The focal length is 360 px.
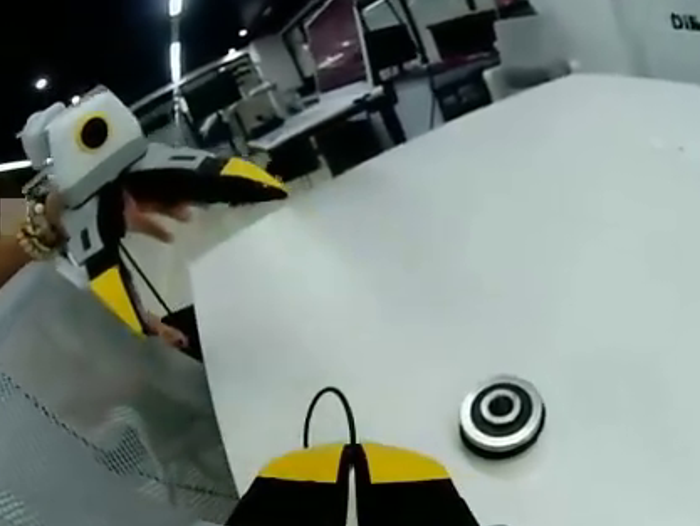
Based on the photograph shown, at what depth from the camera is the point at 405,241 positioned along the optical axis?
33.9 cm

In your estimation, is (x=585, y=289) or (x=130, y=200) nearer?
(x=585, y=289)

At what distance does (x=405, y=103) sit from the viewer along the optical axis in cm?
173.3

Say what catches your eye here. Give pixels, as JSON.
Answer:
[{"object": "thin black rubber ring", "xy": [326, 410]}]

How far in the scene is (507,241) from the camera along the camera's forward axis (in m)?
0.276

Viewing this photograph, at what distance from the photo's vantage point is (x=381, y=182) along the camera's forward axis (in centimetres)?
49.8

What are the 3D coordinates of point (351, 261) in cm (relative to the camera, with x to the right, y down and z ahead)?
(0.2, -0.2, 34.8)

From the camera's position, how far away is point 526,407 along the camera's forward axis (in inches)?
5.52

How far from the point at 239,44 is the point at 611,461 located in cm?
517.0

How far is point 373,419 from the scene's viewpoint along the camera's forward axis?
0.630 ft

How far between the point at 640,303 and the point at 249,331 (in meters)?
0.314

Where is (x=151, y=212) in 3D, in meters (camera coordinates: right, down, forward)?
(-0.168, -0.042, 0.266)

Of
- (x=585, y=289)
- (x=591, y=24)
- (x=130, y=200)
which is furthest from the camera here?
(x=591, y=24)

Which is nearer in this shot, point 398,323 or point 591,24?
point 398,323

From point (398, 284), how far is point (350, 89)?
55.5cm

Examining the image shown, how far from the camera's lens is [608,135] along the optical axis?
0.359m

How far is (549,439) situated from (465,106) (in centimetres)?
193.1

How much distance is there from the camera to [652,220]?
0.703 feet
